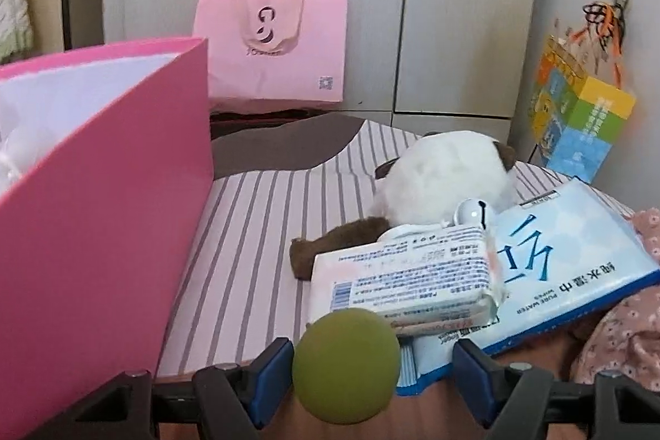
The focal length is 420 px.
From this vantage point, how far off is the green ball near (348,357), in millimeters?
132 millimeters

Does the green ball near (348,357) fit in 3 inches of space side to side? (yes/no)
yes

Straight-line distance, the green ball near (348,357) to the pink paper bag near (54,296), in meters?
0.091 meters

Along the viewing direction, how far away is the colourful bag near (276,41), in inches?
28.6 inches

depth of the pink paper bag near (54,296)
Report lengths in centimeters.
8.0 centimeters

